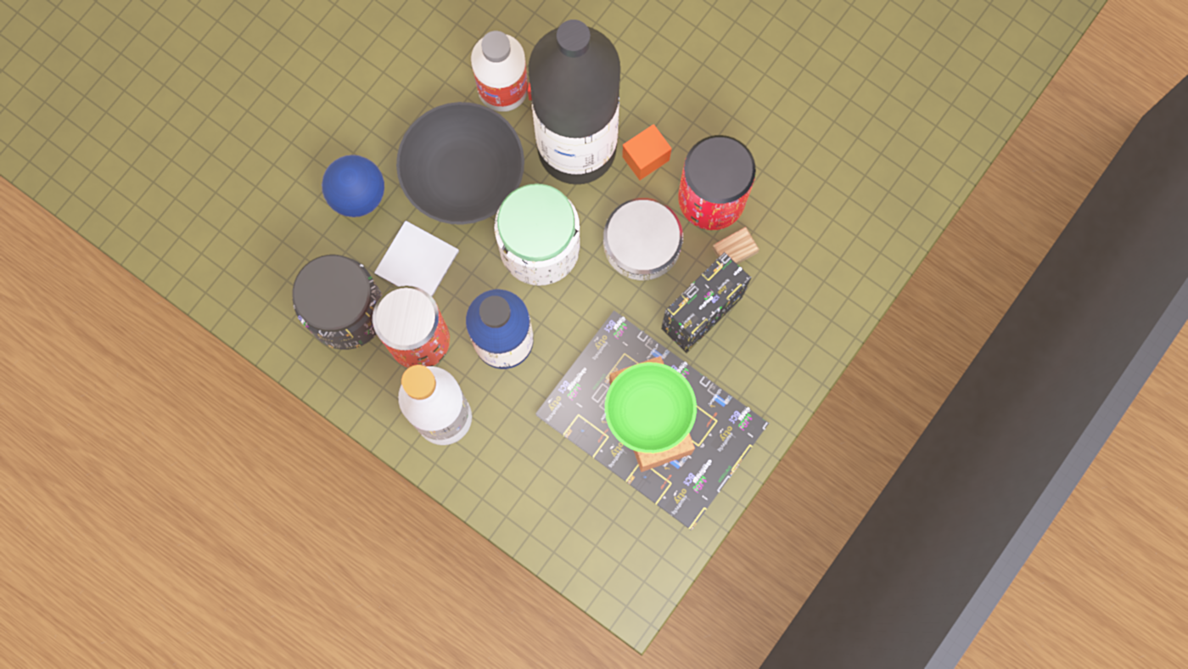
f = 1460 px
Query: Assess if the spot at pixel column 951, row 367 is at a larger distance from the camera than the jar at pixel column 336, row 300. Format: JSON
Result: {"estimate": true}
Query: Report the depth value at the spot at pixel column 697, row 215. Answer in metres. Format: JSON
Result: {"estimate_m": 1.56}
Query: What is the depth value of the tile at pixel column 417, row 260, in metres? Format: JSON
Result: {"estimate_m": 1.59}
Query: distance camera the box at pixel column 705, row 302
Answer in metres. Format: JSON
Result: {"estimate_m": 1.48}
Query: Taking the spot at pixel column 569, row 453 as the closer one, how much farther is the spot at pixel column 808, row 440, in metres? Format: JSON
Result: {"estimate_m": 0.77}
